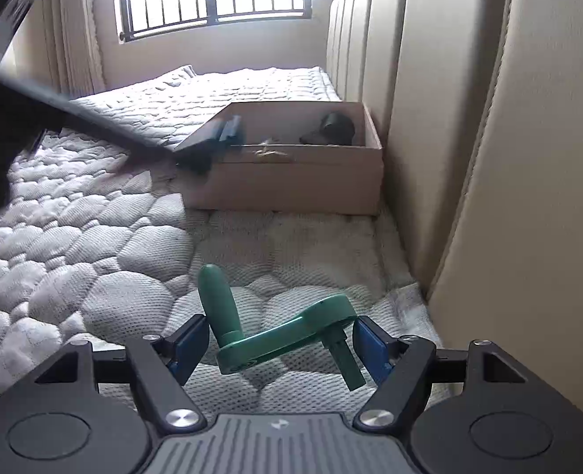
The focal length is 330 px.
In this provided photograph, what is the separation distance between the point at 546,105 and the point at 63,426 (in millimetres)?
175

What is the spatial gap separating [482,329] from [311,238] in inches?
6.74

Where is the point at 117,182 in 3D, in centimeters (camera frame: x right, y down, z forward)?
(-24.1, -7.7, 40.8)

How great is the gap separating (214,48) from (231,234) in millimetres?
2154

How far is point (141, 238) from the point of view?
0.956 feet

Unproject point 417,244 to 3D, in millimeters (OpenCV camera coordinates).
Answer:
(96, 6, 240)

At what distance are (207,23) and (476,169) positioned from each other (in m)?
2.358

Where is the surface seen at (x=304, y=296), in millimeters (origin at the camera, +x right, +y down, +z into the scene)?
(9, 42, 229)

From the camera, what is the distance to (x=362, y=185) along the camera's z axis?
0.973ft

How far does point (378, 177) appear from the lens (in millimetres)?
289

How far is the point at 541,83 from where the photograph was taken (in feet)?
0.305

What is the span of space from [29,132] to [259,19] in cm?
222.9

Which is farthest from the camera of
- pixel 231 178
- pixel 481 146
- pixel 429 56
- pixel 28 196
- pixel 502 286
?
pixel 28 196

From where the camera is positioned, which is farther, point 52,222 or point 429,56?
point 52,222

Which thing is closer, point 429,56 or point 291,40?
point 429,56

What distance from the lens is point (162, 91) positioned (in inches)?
39.96

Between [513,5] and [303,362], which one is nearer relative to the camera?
[513,5]

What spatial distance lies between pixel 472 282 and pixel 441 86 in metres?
0.129

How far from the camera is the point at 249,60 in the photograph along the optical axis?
200.8 centimetres

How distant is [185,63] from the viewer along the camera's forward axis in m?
2.007

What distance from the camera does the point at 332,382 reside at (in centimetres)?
17.3

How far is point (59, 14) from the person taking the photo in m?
1.570

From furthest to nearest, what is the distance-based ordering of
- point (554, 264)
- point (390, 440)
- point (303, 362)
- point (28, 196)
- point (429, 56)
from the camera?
point (28, 196)
point (429, 56)
point (303, 362)
point (554, 264)
point (390, 440)
